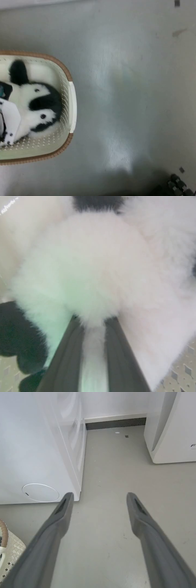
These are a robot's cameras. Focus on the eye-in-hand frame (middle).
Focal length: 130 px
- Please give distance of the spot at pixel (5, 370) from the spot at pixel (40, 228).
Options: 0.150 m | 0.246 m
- 0.150 m
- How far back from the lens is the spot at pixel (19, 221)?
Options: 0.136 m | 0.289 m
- 0.136 m
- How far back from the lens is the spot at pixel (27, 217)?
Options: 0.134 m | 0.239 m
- 0.134 m
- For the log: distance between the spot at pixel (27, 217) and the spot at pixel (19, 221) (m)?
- 0.010 m
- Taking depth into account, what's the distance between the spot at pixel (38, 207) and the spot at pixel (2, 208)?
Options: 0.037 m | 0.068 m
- 0.037 m
